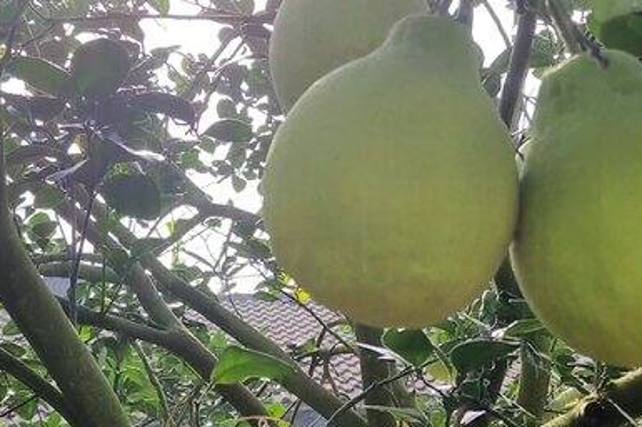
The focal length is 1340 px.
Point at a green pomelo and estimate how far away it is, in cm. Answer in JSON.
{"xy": [394, 182], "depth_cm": 82.8}
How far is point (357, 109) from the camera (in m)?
0.86
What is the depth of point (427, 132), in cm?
85.1
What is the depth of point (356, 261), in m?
0.84
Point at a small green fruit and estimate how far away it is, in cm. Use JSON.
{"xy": [639, 216], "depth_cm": 83.2}
